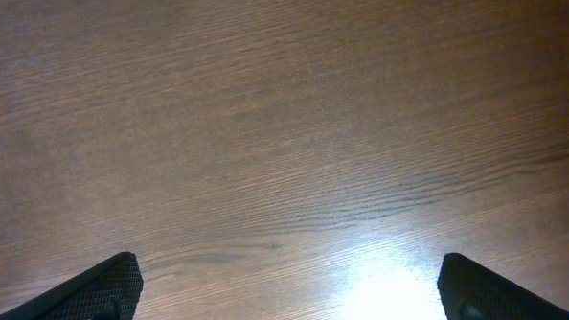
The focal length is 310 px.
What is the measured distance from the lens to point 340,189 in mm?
300

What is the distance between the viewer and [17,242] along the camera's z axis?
28.6 centimetres

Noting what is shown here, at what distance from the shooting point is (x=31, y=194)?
28.2 centimetres

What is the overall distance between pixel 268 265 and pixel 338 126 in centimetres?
15.0

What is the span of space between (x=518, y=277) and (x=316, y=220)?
0.226m

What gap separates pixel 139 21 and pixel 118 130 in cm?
9.9

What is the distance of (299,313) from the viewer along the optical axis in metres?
0.310

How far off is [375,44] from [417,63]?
0.044 m

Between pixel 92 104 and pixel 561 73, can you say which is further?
pixel 561 73

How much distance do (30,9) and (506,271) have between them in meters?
0.517

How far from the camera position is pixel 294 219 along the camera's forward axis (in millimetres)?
300

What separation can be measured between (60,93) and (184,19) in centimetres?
12.8

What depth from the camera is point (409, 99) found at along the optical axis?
0.970ft

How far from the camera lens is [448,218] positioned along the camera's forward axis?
310 mm

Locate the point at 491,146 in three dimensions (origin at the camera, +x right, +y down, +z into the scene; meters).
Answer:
(0.208, -0.014, 0.306)

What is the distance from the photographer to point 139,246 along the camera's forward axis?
0.962 feet

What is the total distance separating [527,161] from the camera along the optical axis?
31.0cm

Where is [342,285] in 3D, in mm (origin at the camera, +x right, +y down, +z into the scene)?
(58, 124, 310)

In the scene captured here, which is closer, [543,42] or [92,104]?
[92,104]

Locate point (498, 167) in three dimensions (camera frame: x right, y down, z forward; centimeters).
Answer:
(21.6, 0.7, 30.9)
